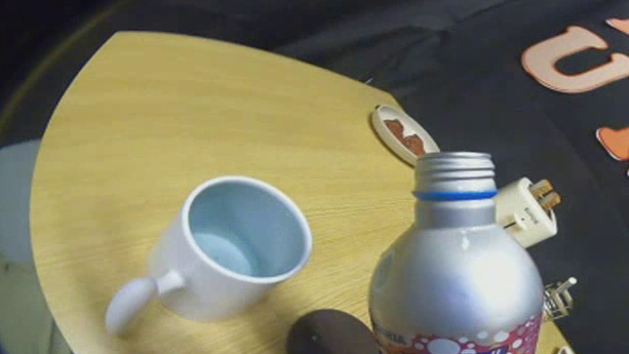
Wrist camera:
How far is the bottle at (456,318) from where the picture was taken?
About 8.5 centimeters.
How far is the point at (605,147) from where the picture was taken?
About 60.3 centimeters.
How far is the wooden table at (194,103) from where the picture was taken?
About 37.7 centimeters.
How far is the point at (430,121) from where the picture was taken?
About 104.3 centimeters.
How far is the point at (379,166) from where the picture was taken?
About 62.3 centimeters.
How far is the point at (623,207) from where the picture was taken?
About 53.6 centimeters.
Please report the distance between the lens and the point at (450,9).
About 98.3 centimeters.
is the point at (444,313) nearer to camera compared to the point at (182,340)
Yes.
